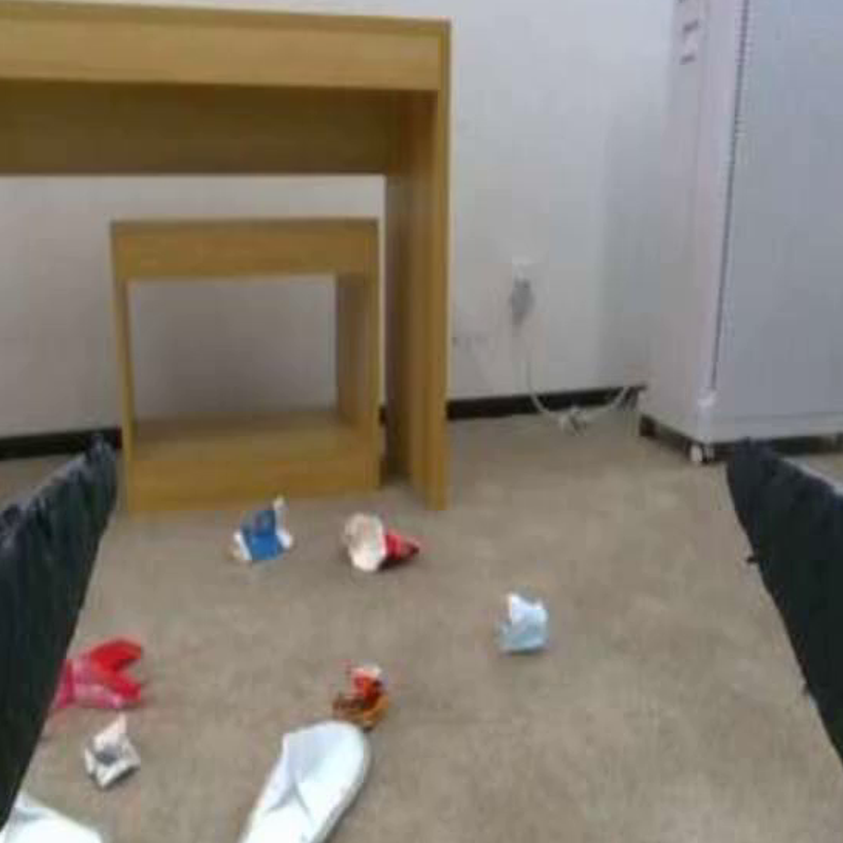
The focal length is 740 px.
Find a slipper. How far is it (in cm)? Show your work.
Location: (297, 811)
Edge pixels: (258, 796), (333, 829)
Size in pixels = sqrt((333 - 258)**2 + (829 - 796)**2) = 82 px
Physical size ~ 9.2 cm
Distance = focal length * physical size / size in pixels = 740 * 9.2 / 82 = 83.0 cm
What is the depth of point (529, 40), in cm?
218.1
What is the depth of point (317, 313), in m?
2.153
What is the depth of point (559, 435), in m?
2.177
